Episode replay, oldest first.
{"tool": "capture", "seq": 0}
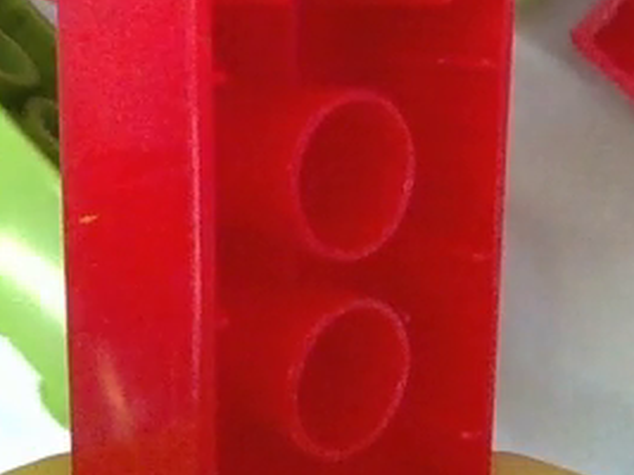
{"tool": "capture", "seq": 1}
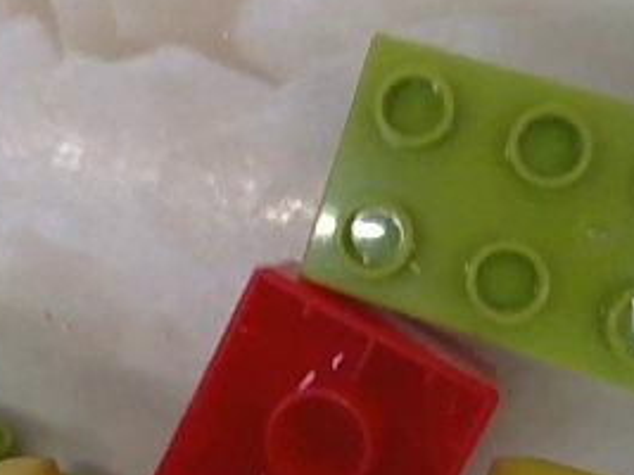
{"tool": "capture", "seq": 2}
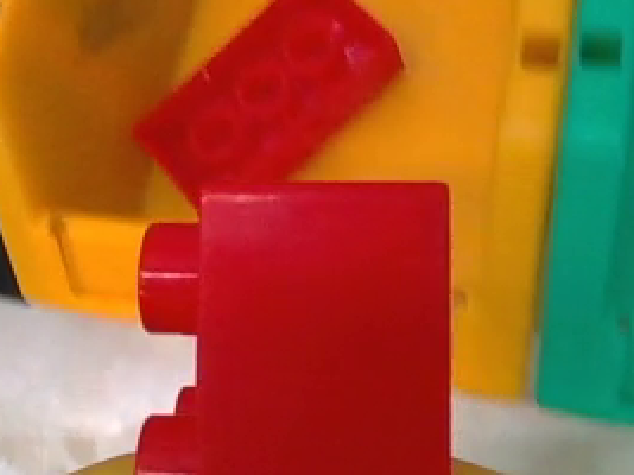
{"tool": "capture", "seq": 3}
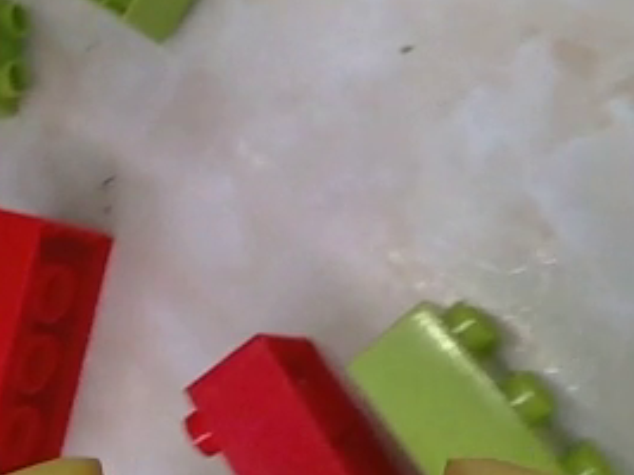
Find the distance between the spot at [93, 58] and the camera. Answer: 23.4 cm
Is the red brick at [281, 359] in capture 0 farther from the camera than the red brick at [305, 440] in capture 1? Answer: no
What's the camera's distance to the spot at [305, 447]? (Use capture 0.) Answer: 7.2 cm
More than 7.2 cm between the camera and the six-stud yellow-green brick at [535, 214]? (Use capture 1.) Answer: yes
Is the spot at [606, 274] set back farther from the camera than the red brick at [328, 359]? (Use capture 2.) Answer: yes
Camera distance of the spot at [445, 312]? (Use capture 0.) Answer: 7.9 cm
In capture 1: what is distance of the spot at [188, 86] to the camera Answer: 13.7 cm
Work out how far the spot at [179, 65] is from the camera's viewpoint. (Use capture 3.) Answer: 22.7 cm
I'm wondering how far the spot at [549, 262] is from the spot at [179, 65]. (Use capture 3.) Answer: 9.9 cm
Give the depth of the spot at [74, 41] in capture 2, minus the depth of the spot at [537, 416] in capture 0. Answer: 8.9 cm
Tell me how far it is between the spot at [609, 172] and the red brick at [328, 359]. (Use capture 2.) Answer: 9.8 cm
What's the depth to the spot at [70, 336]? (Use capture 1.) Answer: 14.2 cm
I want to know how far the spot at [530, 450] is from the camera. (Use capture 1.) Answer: 13.0 cm
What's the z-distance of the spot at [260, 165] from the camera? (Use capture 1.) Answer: 13.6 cm
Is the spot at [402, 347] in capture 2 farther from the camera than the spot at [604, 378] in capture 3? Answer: no
